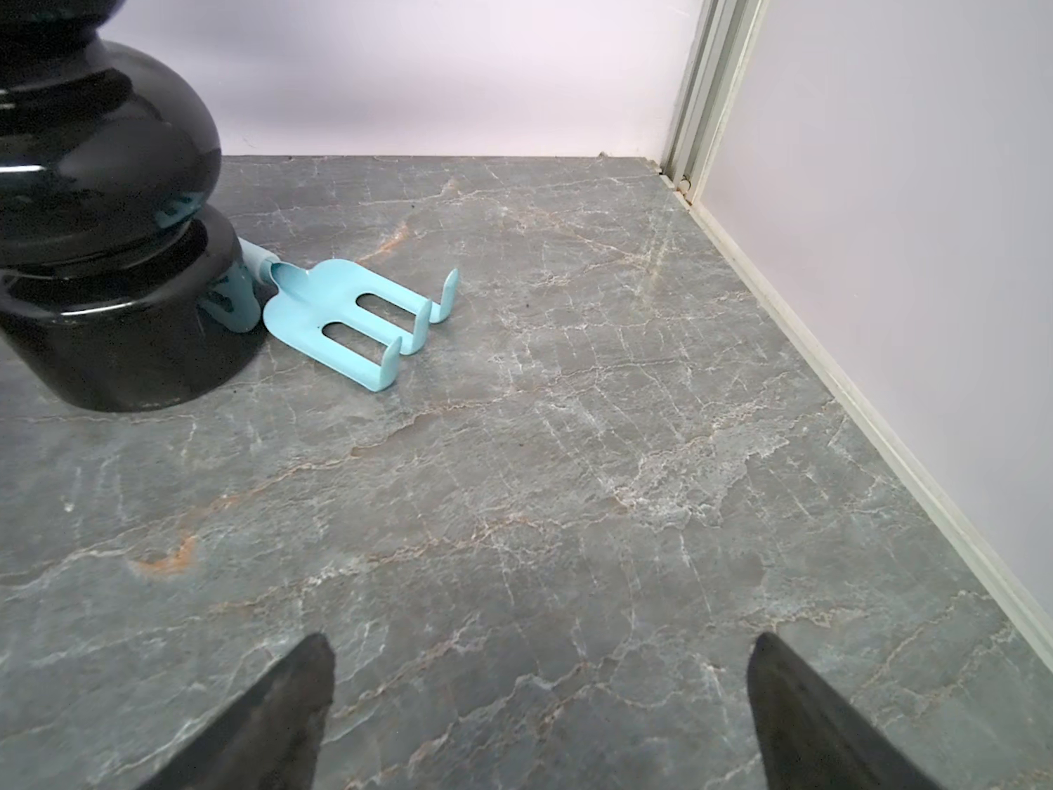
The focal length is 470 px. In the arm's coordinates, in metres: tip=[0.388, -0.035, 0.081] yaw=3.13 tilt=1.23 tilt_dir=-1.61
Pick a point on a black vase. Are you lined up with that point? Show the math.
Black vase: at (38, 145)
Spot straight below the gripper: (520, 742)
Gap right in the picture ≈ -0.153 m
Gap up in the picture ≈ 0.115 m
Picture right, in the arm's axes = (cos(yaw), sin(yaw)) = (cos(3.13), sin(3.13)) = (-1.000, 0.012)
Picture up, in the arm's axes = (-sin(yaw), cos(yaw)) = (-0.012, -1.000)
Move = gap right × picture right + gap up × picture up = -0.153 × (-1.000, 0.012) + 0.115 × (-0.012, -1.000) = (0.152, -0.117) m
Target = tip + move = (0.388, -0.035) + (0.152, -0.117) = (0.540, -0.152) m
Length of the move = √(0.152² + (-0.117)²) = 0.192 m
Lined up (within 0.02 m)? 0.192 ≥ 0.02, so no
